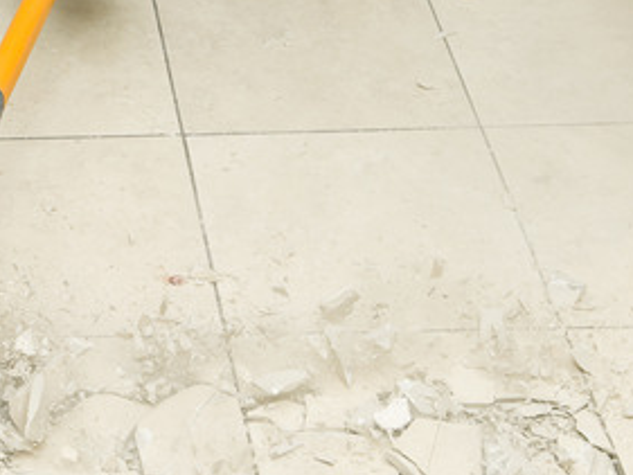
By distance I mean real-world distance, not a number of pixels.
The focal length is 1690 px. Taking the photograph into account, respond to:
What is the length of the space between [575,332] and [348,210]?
0.31m

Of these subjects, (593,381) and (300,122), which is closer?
(593,381)

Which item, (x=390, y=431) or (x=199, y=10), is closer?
(x=390, y=431)

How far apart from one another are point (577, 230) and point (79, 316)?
603 mm

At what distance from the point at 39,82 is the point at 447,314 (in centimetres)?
66

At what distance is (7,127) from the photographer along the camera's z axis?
2.10m

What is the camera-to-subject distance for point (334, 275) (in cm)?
191

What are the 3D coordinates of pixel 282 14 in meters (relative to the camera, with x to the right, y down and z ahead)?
(-0.05, -0.31, 2.36)

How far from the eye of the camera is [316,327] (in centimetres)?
184

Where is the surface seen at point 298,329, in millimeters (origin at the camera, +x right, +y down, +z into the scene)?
(-20, 100, 1836)

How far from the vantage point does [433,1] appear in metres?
2.41

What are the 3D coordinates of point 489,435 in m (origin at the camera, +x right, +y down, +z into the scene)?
(0.17, 0.20, 1.74)

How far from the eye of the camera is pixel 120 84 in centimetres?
220

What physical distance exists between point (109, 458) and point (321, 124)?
2.10ft

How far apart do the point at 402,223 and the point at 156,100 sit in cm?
39

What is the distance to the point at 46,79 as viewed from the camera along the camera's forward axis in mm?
2190

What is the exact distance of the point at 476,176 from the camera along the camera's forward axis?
82.4 inches

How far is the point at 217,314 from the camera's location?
72.7 inches

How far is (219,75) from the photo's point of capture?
223 cm

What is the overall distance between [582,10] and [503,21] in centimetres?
12

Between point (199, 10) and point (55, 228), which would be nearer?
point (55, 228)
